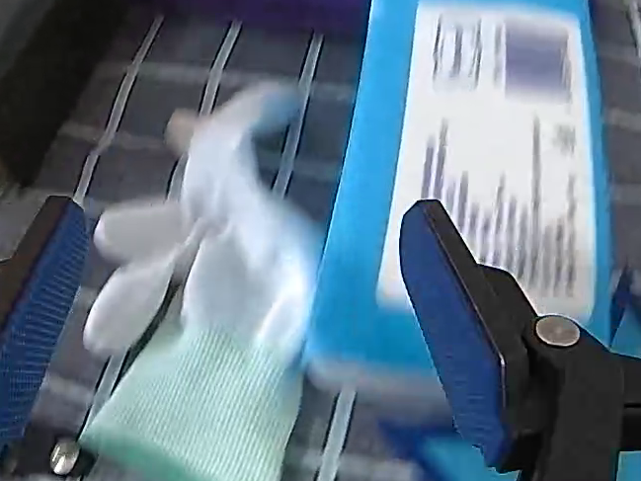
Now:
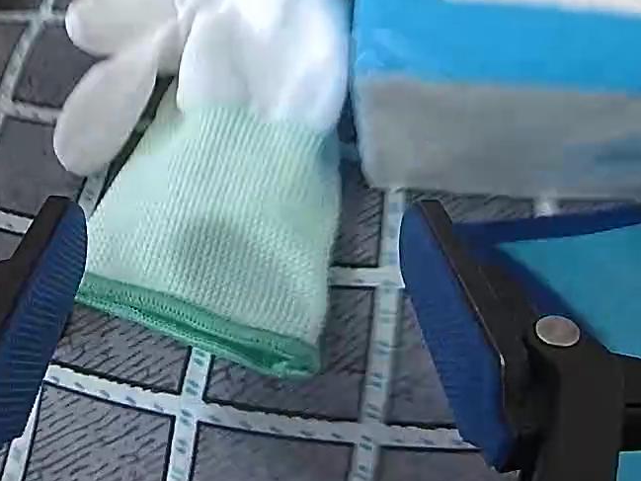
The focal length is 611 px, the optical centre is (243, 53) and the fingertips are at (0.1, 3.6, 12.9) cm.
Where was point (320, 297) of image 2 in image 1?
[275, 473]
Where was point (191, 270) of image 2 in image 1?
[183, 445]
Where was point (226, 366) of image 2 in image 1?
out of view
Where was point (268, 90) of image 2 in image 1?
[251, 318]
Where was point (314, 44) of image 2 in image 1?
[290, 286]
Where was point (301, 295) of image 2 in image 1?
[261, 471]
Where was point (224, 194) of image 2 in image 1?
[212, 394]
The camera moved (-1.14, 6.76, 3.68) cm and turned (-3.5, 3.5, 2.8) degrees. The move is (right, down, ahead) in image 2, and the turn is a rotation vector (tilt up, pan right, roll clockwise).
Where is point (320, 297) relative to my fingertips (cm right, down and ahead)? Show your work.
Same point in image 1: (275, 473)
Lens distortion: too large to triangulate
Depth by eye ≈ 13.6 cm
Right of the camera ≈ 1.8 cm
Down from the camera ≈ 5.8 cm
From the fingertips = (right, down, depth) - fingertips = (1.8, 5.8, 13.6) - (0.1, 3.6, 12.9) = (1.7, 2.2, 0.7) cm
Between the fingers? no
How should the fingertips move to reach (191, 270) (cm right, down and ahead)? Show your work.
Same point in image 1: (183, 445)
Lens distortion: too large to triangulate
Depth by eye ≈ 13.9 cm
Right of the camera ≈ -1.3 cm
Down from the camera ≈ 5.2 cm
From the fingertips = (right, down, depth) - fingertips = (-1.3, 5.2, 13.9) - (0.1, 3.6, 12.9) = (-1.4, 1.6, 1.0) cm
Between the fingers? maybe
